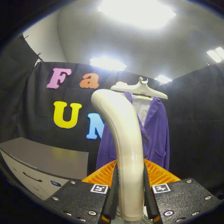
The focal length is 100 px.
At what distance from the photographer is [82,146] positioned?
0.96m

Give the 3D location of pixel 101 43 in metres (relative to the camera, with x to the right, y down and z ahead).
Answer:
(-0.365, -1.871, 1.916)

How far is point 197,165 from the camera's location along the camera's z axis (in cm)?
49.7

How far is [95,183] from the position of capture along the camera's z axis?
7.6 cm

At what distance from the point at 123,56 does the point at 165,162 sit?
110.17 inches

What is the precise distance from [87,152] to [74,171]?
9.07 inches

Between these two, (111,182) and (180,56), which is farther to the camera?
(180,56)

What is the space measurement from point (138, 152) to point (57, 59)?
2.69 meters

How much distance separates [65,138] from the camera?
3.039ft

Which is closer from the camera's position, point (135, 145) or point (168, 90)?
point (135, 145)

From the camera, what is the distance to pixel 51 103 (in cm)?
95.1

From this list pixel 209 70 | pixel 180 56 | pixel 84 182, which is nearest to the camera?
pixel 84 182

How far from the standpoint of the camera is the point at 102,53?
2319 millimetres

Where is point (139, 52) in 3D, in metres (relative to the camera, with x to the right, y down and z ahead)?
(0.591, -1.731, 2.068)

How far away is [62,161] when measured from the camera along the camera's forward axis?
0.40 meters

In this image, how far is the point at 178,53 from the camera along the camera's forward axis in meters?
1.66

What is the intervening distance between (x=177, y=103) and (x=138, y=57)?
2043 millimetres

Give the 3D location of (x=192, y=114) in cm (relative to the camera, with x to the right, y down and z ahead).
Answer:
(73.7, 1.7, 73.6)

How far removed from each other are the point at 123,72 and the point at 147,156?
1.20m

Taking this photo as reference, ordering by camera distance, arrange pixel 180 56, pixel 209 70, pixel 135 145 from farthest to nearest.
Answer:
pixel 180 56, pixel 209 70, pixel 135 145

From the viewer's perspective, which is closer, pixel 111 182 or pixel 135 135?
pixel 111 182

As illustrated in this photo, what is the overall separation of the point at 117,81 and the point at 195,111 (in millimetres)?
959

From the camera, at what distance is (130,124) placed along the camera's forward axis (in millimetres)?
122
